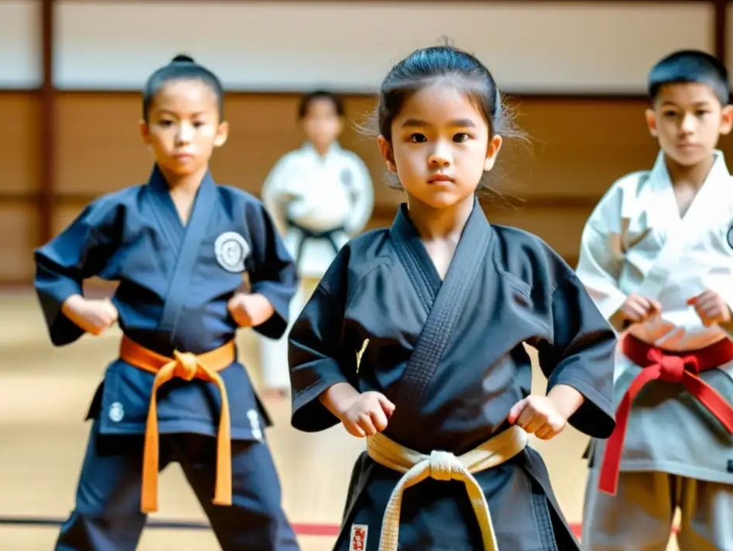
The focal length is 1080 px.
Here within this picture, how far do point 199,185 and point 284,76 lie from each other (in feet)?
24.6

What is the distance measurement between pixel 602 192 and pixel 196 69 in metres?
7.90

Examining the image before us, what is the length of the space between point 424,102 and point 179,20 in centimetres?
873

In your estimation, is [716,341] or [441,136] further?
[716,341]

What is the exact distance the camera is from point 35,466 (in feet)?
13.8

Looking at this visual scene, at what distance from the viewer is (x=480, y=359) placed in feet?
5.97

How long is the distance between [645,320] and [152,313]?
1.22 m

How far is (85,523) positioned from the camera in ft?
8.60

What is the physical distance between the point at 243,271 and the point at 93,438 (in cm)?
57

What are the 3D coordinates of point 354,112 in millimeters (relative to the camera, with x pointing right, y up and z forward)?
(-117, 1523, 10080)

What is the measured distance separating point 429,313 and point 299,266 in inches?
177

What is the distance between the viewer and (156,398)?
8.93ft

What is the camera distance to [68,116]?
10.4 meters

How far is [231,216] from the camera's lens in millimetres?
2890

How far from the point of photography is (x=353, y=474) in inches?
80.0

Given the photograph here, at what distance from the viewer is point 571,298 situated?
1959mm

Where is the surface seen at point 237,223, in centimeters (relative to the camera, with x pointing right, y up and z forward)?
(-34, 14, 288)

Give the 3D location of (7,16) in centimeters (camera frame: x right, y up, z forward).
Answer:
(-342, 247, 1027)

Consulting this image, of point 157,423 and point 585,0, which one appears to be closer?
point 157,423

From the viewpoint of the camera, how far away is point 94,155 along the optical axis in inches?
413

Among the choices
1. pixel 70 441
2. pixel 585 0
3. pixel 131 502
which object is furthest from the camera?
pixel 585 0

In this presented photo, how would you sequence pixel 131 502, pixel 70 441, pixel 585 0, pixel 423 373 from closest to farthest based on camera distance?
pixel 423 373
pixel 131 502
pixel 70 441
pixel 585 0
